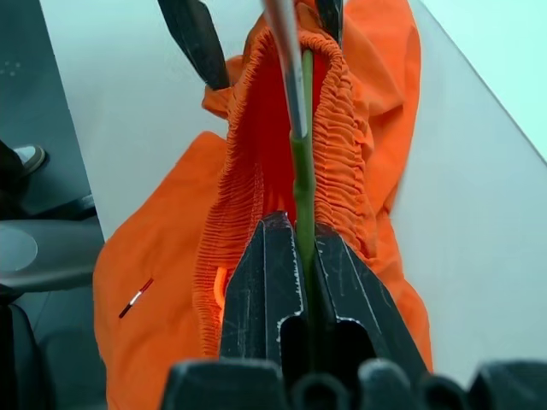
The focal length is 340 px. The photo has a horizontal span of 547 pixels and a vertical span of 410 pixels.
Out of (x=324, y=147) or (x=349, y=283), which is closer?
(x=349, y=283)

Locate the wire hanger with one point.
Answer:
[300, 161]

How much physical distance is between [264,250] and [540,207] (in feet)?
0.953

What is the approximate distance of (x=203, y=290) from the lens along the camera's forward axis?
0.432ft

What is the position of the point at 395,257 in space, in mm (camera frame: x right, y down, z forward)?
(79, 33, 210)

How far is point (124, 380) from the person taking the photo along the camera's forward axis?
0.213 meters

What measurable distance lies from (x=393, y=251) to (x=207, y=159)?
0.158 m

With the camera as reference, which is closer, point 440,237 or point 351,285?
point 351,285

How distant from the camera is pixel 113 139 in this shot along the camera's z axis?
0.308 metres

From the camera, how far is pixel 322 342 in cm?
6.2

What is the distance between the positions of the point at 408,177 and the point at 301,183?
0.221m

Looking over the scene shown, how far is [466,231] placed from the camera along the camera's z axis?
0.260m

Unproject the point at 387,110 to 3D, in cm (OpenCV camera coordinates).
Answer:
(9.2, -7.3, 26.2)

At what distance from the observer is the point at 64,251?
0.440m

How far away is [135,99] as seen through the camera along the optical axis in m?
0.321

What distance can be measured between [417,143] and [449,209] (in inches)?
2.49

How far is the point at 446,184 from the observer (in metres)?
0.275

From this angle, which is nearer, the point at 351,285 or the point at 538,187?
the point at 351,285
